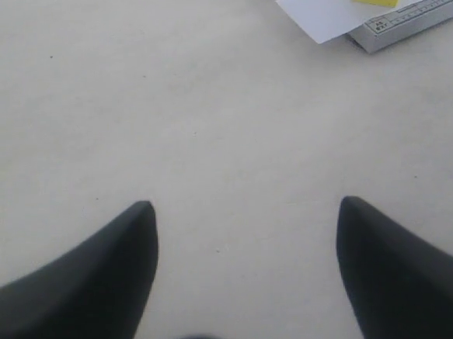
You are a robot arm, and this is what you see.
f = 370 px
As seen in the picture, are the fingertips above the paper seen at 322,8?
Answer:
No.
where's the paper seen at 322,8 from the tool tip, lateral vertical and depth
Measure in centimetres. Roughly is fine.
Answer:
To touch the paper seen at 322,8, the robot must shift its gripper 11cm right, 6cm up and 43cm forward.
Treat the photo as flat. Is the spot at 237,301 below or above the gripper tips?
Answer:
In the photo, the spot at 237,301 is below the gripper tips.
